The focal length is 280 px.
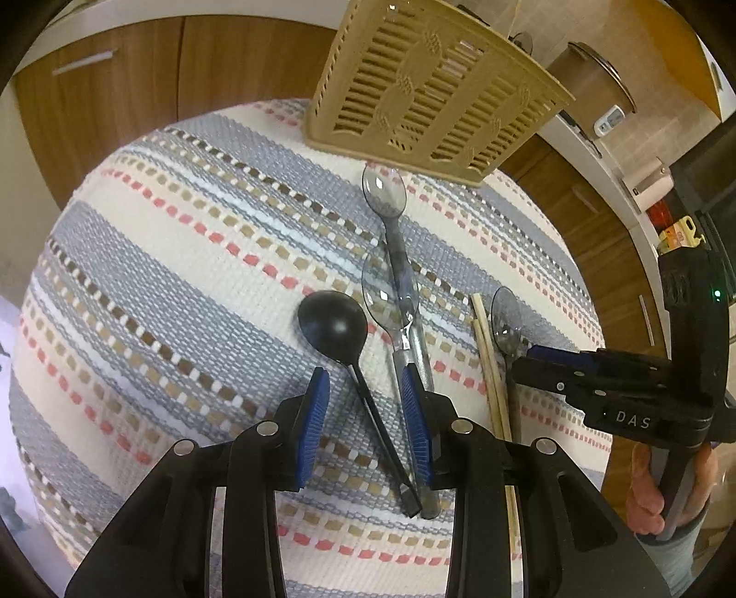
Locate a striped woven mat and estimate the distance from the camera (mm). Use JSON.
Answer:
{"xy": [184, 258], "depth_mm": 133}

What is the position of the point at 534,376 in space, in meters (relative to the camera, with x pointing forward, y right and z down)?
(0.164, 0.113, 0.048)

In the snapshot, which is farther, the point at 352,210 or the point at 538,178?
the point at 538,178

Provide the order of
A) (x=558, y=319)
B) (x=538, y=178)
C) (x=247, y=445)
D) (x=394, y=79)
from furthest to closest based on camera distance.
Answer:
(x=538, y=178) > (x=558, y=319) > (x=394, y=79) > (x=247, y=445)

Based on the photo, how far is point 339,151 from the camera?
199mm

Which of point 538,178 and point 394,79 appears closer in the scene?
point 394,79

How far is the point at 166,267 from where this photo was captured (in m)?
0.127

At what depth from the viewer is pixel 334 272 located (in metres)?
0.166

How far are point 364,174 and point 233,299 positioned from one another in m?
0.137

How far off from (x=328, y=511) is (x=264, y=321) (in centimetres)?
10.7

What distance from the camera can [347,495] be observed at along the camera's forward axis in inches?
4.88

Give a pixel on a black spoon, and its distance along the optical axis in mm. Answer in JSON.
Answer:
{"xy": [334, 324], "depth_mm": 139}

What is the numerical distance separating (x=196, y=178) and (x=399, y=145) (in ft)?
0.506

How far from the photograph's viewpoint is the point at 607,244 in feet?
1.993

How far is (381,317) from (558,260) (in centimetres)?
26.0

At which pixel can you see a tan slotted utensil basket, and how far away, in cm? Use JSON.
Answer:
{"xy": [433, 88], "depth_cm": 14.8}

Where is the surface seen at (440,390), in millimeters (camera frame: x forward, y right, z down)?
(165, 45, 53)

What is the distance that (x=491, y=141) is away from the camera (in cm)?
19.9

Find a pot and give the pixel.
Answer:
[594, 78]

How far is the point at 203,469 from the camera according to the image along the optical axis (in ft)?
0.199

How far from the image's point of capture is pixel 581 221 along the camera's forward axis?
0.554 metres
